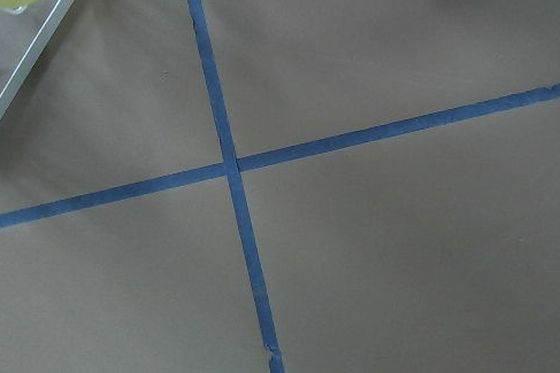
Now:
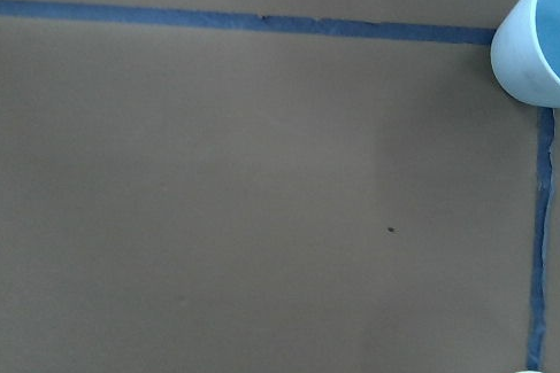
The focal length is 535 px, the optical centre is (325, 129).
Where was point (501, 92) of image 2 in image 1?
out of view
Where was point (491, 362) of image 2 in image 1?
out of view
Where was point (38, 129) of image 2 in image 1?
[412, 221]
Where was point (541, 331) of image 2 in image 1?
out of view
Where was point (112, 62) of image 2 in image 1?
[450, 155]
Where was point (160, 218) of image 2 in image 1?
[523, 261]
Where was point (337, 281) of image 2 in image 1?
out of view
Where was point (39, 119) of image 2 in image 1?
[410, 214]
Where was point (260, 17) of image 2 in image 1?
[548, 88]
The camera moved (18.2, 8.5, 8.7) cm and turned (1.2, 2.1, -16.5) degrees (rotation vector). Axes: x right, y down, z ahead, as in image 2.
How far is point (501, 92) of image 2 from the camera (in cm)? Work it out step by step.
Match in image 1: out of view, so can't triangulate
Depth by eye ≈ 30.2 cm
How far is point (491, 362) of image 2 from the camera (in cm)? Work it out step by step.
Match in image 1: out of view, so can't triangulate
Depth by eye ≈ 29.3 cm
